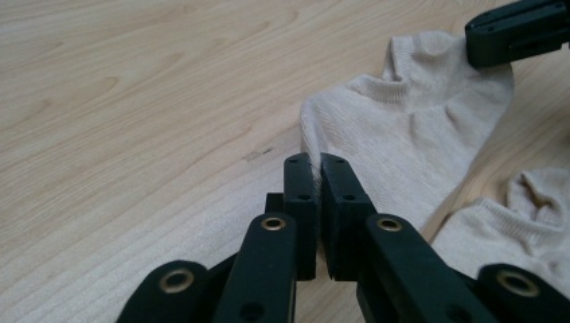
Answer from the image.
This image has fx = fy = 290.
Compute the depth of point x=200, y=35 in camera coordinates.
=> Approximately 240mm
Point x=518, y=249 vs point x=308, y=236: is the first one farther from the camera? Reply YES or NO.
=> YES
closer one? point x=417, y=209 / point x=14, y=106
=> Point x=417, y=209
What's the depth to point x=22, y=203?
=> Approximately 145mm
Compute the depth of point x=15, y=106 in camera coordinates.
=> Approximately 181mm
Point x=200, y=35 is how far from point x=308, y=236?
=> Approximately 216mm
